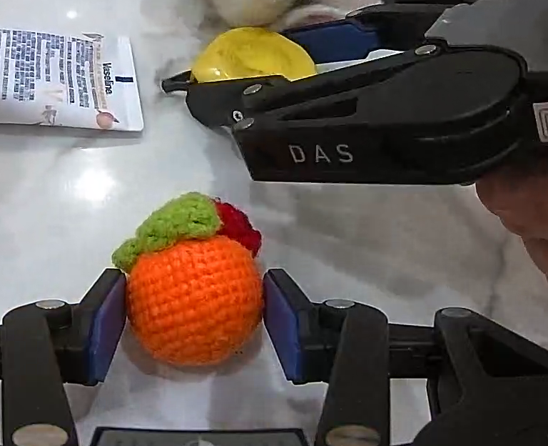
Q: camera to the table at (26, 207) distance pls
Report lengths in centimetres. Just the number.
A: 18.0
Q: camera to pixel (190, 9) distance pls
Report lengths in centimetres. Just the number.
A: 26.1
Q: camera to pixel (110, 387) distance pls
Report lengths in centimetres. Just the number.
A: 15.9
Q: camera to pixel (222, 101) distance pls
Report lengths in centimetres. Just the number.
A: 19.9
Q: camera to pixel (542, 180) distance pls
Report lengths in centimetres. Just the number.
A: 13.9
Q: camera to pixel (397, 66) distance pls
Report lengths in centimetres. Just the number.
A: 15.5
